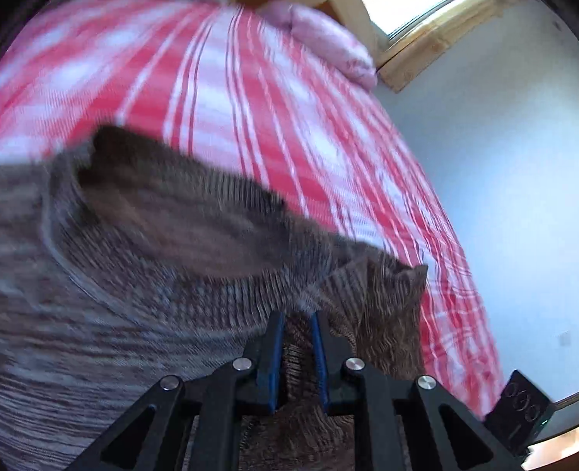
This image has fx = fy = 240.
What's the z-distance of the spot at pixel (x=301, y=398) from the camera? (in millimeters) 107
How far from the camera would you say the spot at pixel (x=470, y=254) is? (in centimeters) 107.7
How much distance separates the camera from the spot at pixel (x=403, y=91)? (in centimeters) 134.2
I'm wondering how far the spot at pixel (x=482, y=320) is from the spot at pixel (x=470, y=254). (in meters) 0.754
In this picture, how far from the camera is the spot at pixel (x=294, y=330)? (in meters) 0.121
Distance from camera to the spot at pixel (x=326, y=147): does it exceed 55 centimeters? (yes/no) no
